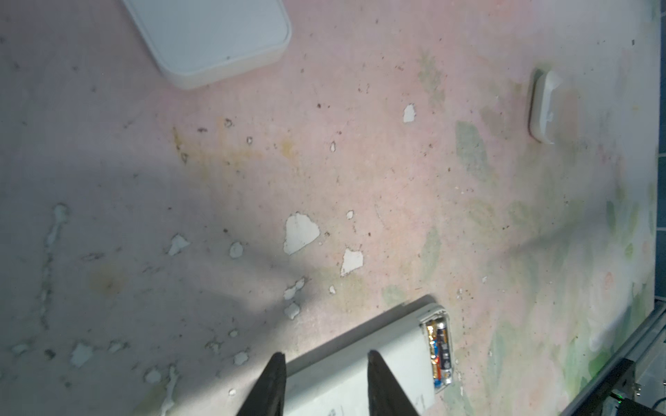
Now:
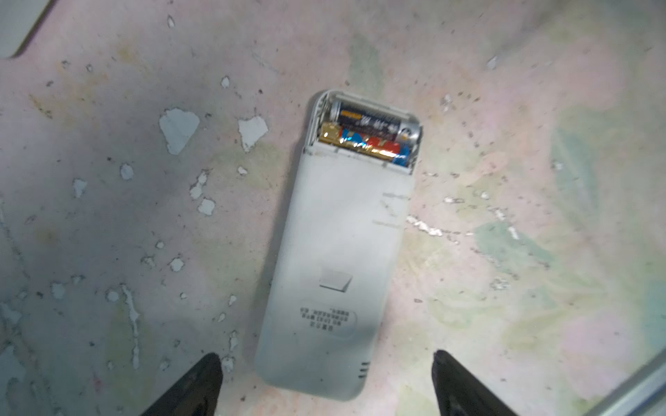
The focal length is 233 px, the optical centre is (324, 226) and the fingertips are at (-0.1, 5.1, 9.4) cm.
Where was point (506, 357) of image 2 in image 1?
out of view
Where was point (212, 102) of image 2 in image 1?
[335, 225]
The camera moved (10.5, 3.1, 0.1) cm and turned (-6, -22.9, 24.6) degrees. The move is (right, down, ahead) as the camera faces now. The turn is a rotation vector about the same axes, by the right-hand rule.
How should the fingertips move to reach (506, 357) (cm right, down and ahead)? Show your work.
Match in image 1: out of view, so can't triangulate
Estimated depth ≈ 12.9 cm
Right of the camera ≈ 10.2 cm
Down from the camera ≈ 6.7 cm
Offset = (right, down, depth) − fingertips = (10.2, 6.7, 12.9) − (-0.1, 5.1, 9.4) = (10.3, 1.6, 3.5) cm
Between the fingers? no
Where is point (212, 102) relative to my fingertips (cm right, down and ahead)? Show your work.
Match in image 1: (335, 225)
Lens distortion: small
Corrected for the turn = (335, 225) rotated by (6, 22.9, -24.6) degrees = (426, 173)
Shift in x = 426 − 212 = 214 px
Pixels from centre = 426 − 324 = 102 px
Depth = (focal length × move right − pixels from centre × move ahead) ÷ shift = (233 × 10.5 − 102 × 0.1) ÷ 214 = (2446.5 − 10.2) ÷ 214 = 2436.3 ÷ 214 = 11.4 cm
Right of the camera ≈ -5.4 cm
Down from the camera ≈ -5.7 cm
Offset = (right, down, depth) − fingertips = (-5.4, -5.7, 11.4) − (-0.1, 5.1, 9.4) = (-5.3, -10.8, 2.0) cm
Between the fingers? no
